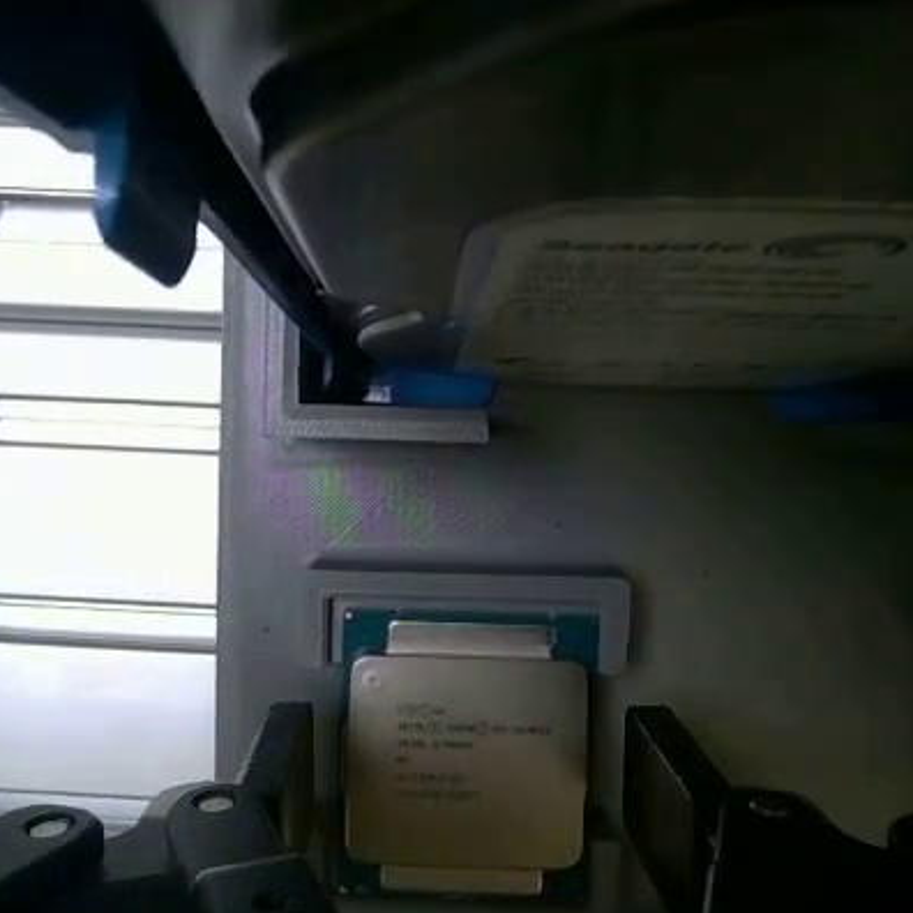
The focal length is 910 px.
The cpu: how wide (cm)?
About 4.1 centimetres, judging by the image.
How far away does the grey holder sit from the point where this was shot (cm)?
15.5 centimetres or so.
